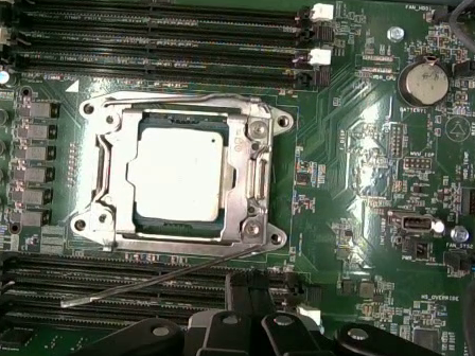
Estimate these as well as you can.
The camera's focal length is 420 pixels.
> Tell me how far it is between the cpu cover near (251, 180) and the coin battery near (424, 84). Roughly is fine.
9 cm.
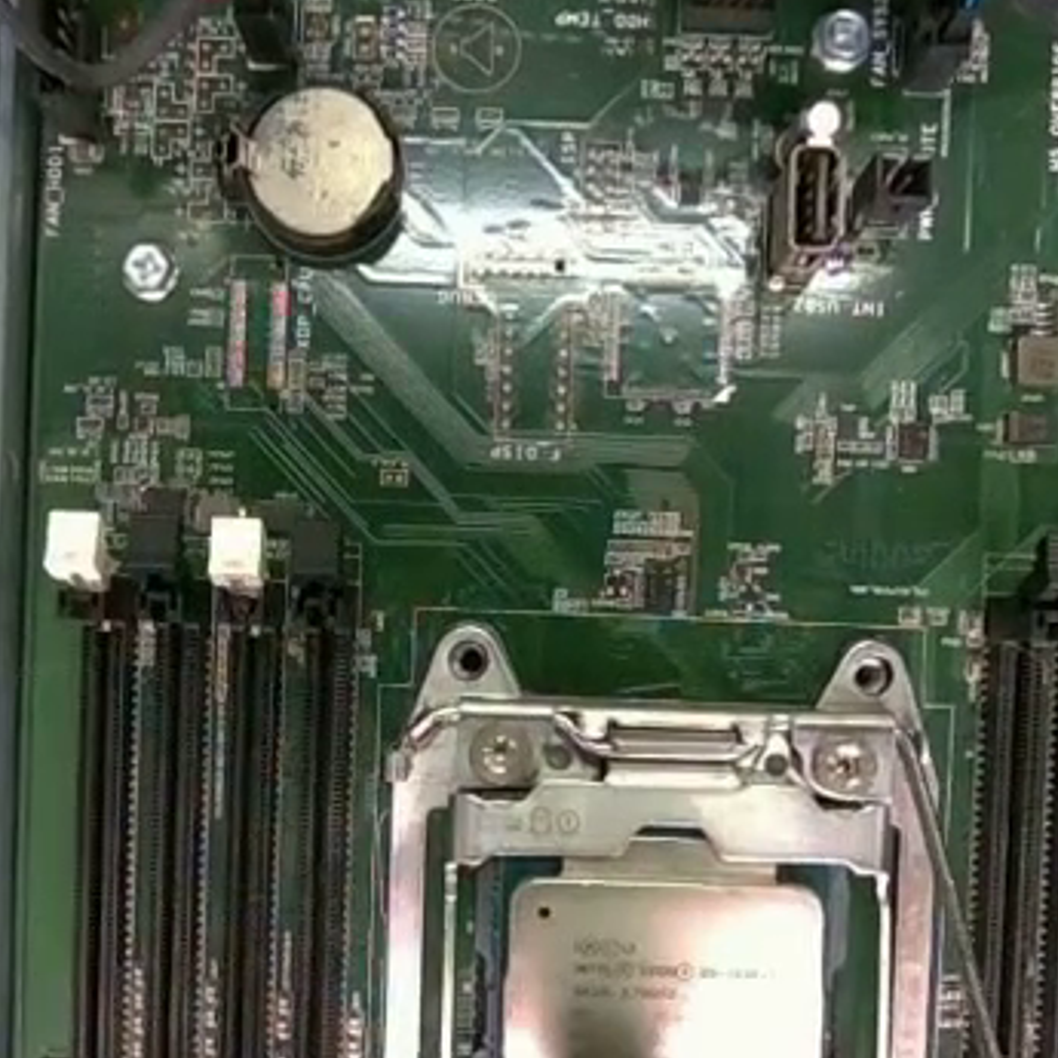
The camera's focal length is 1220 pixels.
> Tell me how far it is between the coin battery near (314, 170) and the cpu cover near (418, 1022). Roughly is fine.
12 cm.
